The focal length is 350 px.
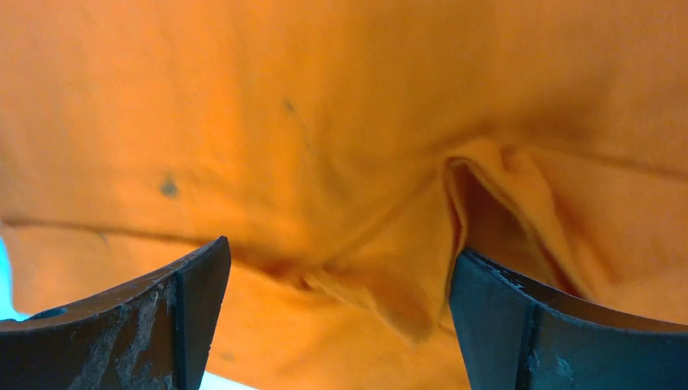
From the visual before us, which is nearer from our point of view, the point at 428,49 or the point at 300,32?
the point at 428,49

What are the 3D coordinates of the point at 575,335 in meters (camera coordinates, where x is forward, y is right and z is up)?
(0.065, 0.043, -0.026)

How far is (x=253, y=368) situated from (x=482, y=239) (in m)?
0.184

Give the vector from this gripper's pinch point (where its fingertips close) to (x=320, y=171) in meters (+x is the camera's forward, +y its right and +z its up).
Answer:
(0.021, -0.007, 0.033)

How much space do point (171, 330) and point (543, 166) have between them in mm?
134

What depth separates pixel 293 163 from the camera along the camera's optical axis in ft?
0.581

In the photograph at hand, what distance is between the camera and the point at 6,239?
0.363 m

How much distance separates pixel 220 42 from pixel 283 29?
0.129 ft

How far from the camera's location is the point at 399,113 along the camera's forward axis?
0.475 ft

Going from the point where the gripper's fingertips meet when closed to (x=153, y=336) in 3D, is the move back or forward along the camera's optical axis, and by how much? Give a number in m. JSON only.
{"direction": "back", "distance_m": 0.062}

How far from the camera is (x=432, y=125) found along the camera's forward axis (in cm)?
14.1

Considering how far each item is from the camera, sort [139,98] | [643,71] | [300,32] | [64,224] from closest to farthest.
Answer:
[643,71]
[300,32]
[139,98]
[64,224]

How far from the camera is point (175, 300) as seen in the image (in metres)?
0.099

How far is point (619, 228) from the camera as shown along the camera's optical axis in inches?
4.84

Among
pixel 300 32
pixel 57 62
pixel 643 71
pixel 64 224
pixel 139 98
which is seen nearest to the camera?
pixel 643 71

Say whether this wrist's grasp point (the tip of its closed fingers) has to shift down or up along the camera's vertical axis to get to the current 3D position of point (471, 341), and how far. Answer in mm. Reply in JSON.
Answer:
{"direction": "down", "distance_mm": 27}

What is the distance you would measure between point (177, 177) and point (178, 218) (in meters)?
0.029

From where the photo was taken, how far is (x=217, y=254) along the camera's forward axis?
0.132m

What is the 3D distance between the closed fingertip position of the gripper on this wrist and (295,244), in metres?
0.048

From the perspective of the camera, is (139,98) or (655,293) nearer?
(655,293)

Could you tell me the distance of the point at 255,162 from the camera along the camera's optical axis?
188mm

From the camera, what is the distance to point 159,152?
0.221 m

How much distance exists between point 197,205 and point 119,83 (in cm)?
9.2

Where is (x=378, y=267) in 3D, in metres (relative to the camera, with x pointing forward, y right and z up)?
(0.172, 0.017, -0.034)

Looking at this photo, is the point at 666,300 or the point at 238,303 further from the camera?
the point at 238,303

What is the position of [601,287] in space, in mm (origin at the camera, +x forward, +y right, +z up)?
(128, 95, -33)

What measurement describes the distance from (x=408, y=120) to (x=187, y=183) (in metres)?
0.145
